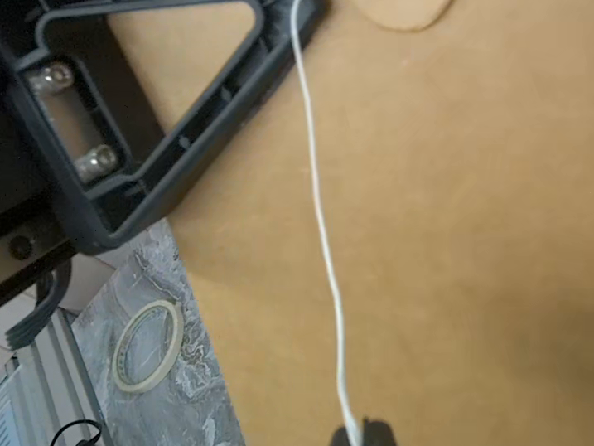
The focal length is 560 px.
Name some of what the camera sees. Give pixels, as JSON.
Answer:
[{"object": "string", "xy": [321, 217]}]

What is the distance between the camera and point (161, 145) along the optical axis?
0.431 feet

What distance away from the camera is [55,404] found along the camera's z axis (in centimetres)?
70.6

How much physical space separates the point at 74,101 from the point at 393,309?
3.50 inches

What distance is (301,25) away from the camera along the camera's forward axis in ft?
0.366

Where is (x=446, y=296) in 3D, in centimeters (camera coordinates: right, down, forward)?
(3.5, 1.5, 12.7)

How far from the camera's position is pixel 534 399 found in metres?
0.128

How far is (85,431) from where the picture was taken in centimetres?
65.2

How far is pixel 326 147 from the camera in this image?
12.5 cm

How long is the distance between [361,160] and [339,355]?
52 mm

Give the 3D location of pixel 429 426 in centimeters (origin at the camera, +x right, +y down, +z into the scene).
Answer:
(3.5, 4.8, 14.7)

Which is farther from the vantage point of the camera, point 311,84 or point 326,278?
point 326,278

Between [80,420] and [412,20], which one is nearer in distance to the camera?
[412,20]

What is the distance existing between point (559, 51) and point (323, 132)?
53mm

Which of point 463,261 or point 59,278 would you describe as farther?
point 59,278

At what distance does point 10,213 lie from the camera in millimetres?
137

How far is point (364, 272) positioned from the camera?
0.135m
